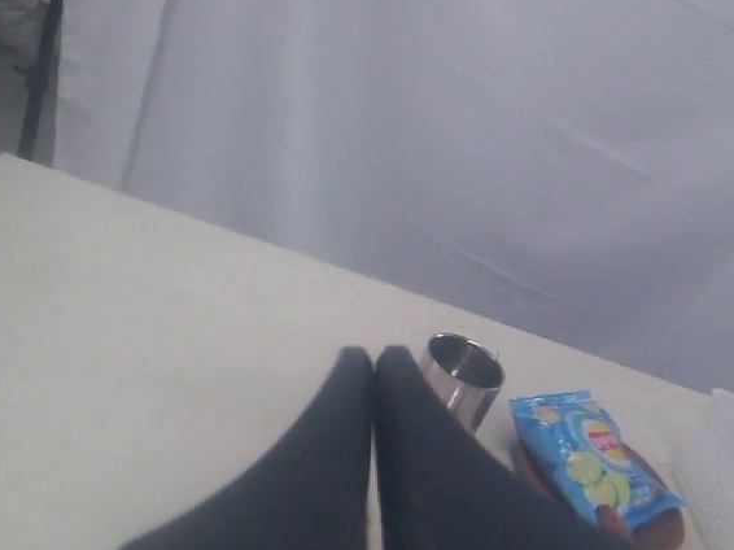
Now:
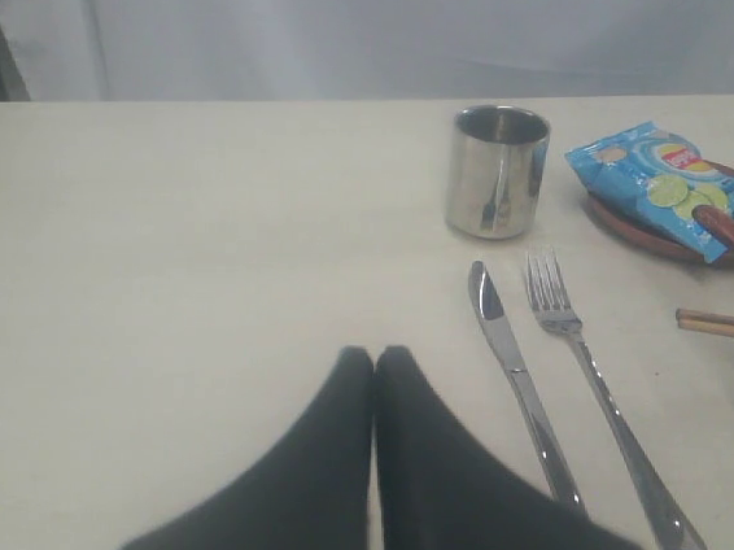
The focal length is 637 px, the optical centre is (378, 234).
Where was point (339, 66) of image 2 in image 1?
[339, 221]
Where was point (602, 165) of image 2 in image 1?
[537, 422]
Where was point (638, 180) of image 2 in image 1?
[563, 449]
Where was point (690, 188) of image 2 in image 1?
[603, 473]
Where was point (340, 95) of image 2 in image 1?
[331, 245]
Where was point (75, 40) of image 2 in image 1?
[120, 119]
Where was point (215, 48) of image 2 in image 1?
[239, 169]
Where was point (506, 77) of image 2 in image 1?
[479, 282]
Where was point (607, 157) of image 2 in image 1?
[543, 416]
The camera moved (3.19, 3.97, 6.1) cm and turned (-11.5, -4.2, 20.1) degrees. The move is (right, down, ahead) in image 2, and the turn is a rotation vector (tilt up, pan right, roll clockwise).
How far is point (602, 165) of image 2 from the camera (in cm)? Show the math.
In image 1: (537, 422)
Lens distortion: small
Corrected for the turn = (537, 422) rotated by (11.5, 4.2, -20.1) degrees = (615, 221)
Parallax in y = 221 - 165 = 56 px
Pixels from centre = 221 - 234 = -13 px
Depth = (focal length * move down - pixels from centre * move ahead) / parallax = (637 * 3.97 - (-13) * 6.1) / 56 = (2528.89 - (-79.3)) / 56 = 2608.19 / 56 = 46.6 cm
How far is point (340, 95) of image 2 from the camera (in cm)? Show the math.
In image 1: (331, 245)
Lens distortion: small
Corrected for the turn = (331, 245) rotated by (11.5, 4.2, -20.1) degrees = (361, 126)
Parallax in y = 126 - 95 = 31 px
Pixels from centre = 126 - 234 = -108 px
Depth = (focal length * move down - pixels from centre * move ahead) / parallax = (637 * 3.97 - (-108) * 6.1) / 31 = (2528.89 - (-658.8)) / 31 = 3187.69 / 31 = 102.8 cm
